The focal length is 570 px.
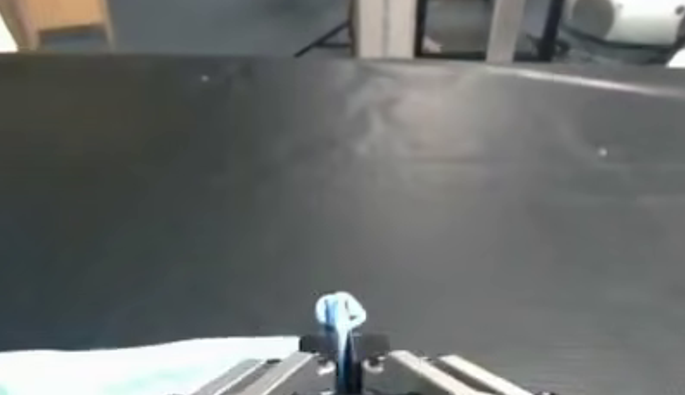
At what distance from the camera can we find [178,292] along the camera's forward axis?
26.4 cm

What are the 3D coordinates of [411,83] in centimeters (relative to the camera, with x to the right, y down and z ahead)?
(5.2, -8.6, 43.5)

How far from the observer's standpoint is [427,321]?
25.3cm

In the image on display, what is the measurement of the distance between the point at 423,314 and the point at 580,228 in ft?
0.357

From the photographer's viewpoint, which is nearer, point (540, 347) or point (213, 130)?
point (540, 347)

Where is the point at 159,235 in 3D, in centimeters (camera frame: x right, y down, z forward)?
(-9.7, 2.0, 29.5)

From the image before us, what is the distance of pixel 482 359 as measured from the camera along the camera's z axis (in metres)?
0.238

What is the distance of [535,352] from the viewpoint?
0.794ft

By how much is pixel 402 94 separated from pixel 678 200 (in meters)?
0.190

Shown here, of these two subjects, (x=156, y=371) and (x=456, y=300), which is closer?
(x=156, y=371)

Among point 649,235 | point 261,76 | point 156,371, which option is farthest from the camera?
point 261,76

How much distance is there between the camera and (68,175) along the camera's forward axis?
0.338 meters

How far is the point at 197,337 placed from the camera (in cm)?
24.4

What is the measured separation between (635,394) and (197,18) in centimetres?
291.6

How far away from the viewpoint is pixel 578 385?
0.754ft

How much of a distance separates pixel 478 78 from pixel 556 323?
24.0 cm

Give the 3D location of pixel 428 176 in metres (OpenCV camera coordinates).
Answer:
(0.051, -0.012, 0.341)

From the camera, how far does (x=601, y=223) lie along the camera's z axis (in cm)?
31.0

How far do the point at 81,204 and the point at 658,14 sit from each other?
262.3cm

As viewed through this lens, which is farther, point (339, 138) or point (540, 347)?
point (339, 138)

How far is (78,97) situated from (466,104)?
286 millimetres

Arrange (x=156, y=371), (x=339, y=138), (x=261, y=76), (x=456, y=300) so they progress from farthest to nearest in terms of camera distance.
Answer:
(x=261, y=76)
(x=339, y=138)
(x=456, y=300)
(x=156, y=371)

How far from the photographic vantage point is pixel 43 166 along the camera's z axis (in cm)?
34.4
